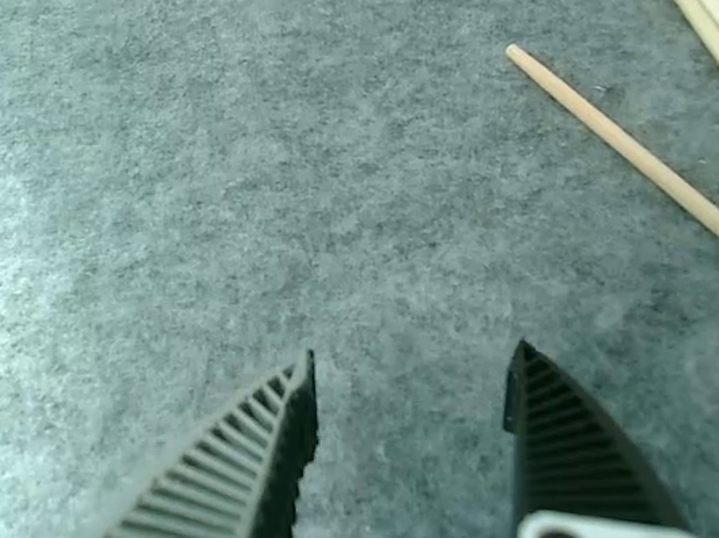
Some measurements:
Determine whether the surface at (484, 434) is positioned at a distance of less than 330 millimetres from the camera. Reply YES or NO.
YES

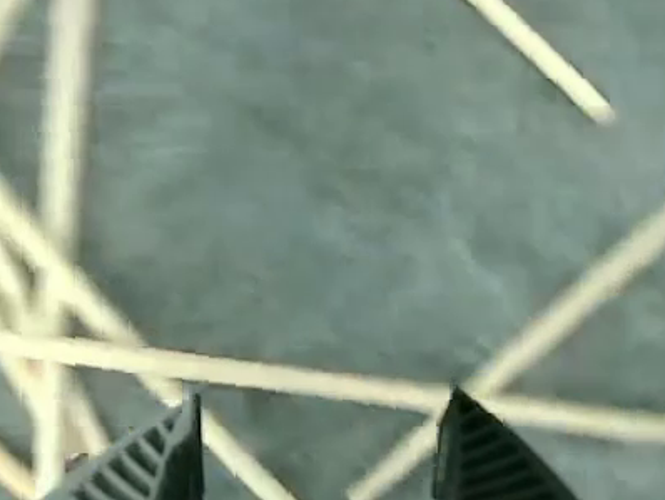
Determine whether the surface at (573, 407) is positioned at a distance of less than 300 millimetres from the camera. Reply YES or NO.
YES

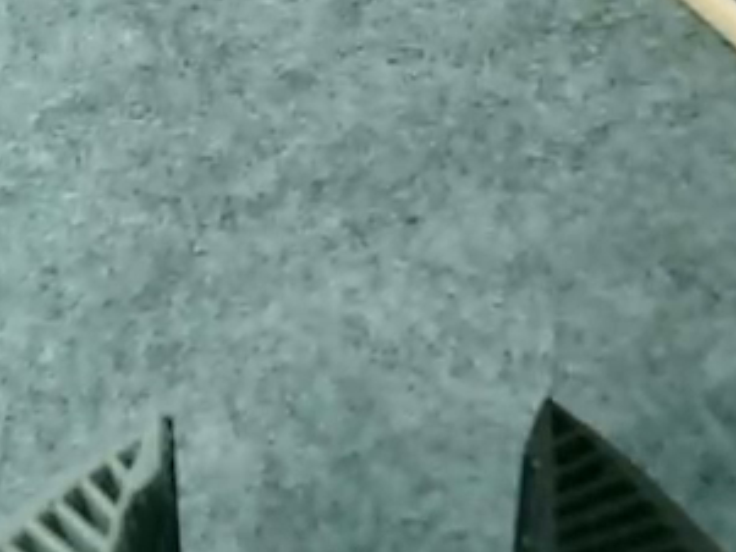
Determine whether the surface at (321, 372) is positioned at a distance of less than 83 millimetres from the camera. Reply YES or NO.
NO

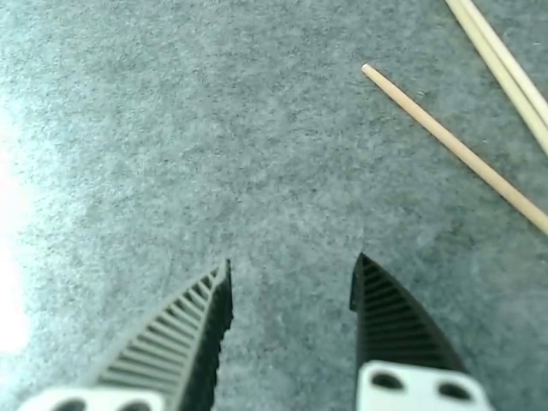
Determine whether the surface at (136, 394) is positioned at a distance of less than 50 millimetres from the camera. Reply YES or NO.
NO

